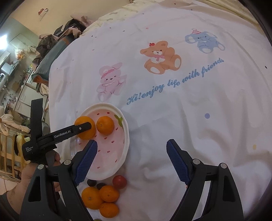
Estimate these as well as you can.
[request] Estimate how far from the lens the red fruit at (119, 182) is.
A: 735 millimeters B: 177 millimeters C: 361 millimeters D: 1497 millimeters
[reply] B
[request] is the camera less than 300 millimeters away from the creased white sheet at (170, 110)
A: No B: Yes
[reply] B
[request] Who is nearer to the camera, the point at (212, 73) or the point at (126, 35)?
A: the point at (212, 73) B: the point at (126, 35)
[reply] A
[request] If you measured from the camera, would the point at (109, 106) or the point at (165, 195) be closer?
A: the point at (165, 195) B: the point at (109, 106)
[reply] A
[request] The point at (153, 172): less than 79 millimeters from camera?
A: Yes B: No
[reply] B
[request] So how far away from us is the point at (188, 109) in this picture?
A: 709 millimeters B: 451 millimeters C: 286 millimeters D: 182 millimeters
[reply] D
[request] what is distance between the creased white sheet at (170, 110) and the red fruit at (119, 182)
A: 375 millimeters B: 177 millimeters
[reply] B
[request] From where this photo was taken, how far away is the point at (122, 192)?
A: 181 millimeters B: 94 millimeters
[reply] A
